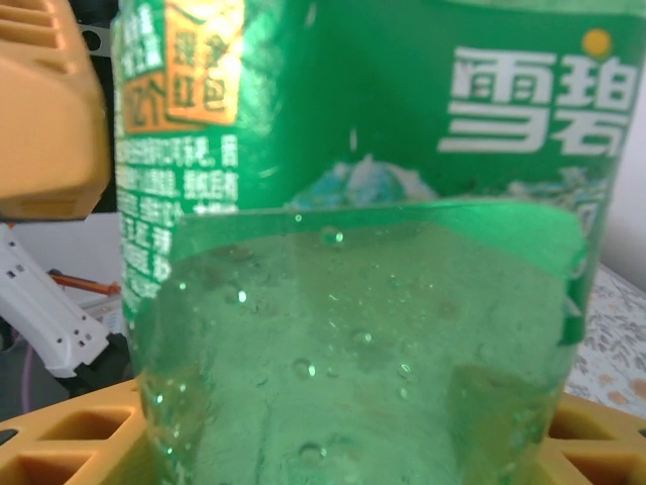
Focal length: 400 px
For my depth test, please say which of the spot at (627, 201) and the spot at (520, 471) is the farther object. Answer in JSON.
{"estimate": "spot at (627, 201)"}
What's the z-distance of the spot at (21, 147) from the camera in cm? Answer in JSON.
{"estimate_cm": 6.8}
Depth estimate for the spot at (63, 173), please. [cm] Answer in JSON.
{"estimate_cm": 7.0}
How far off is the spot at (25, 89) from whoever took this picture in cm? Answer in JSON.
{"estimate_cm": 6.5}
